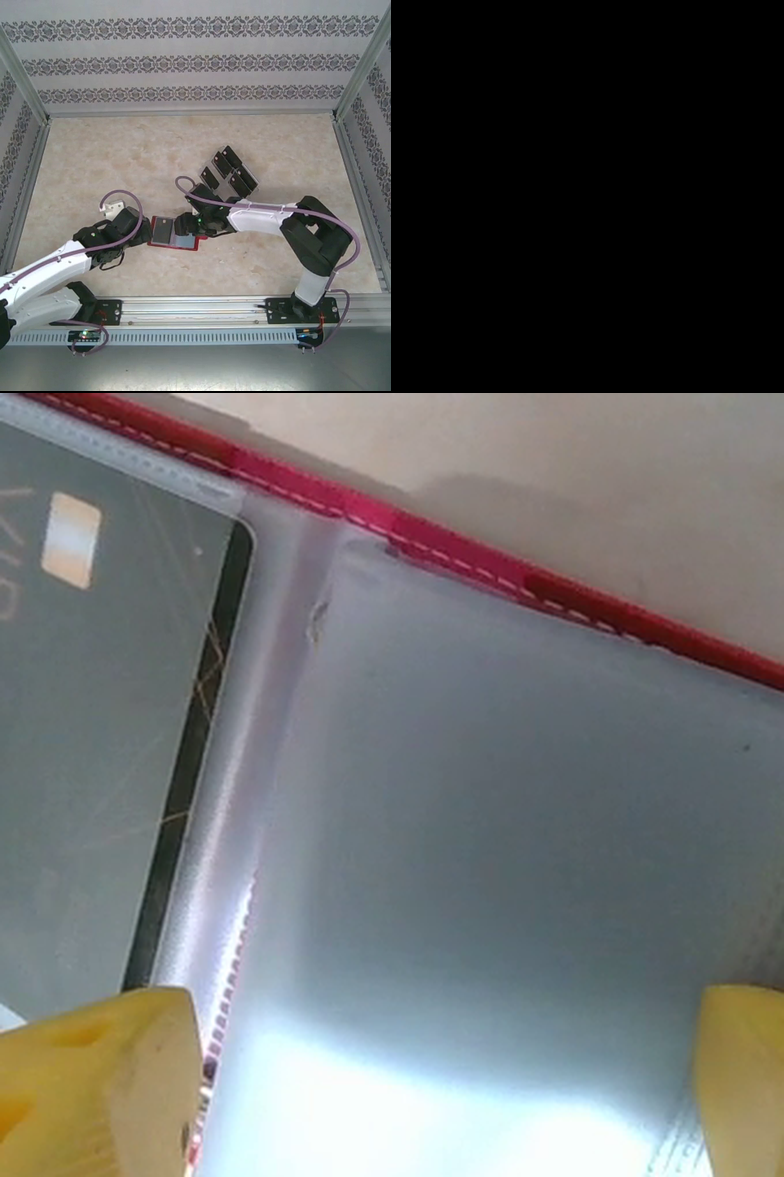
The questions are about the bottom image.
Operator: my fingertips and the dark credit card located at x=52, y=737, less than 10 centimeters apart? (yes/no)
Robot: yes
